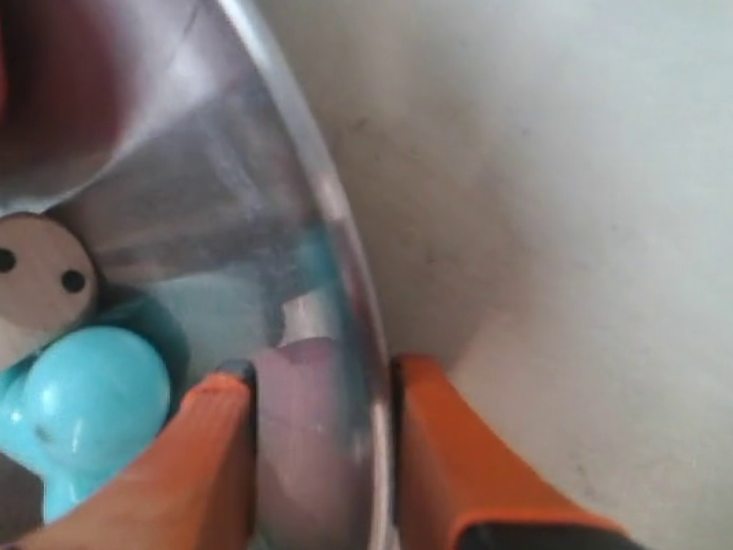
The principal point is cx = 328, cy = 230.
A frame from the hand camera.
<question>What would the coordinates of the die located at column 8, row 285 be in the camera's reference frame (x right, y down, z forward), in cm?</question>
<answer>[-6.0, 1.1, 12.9]</answer>
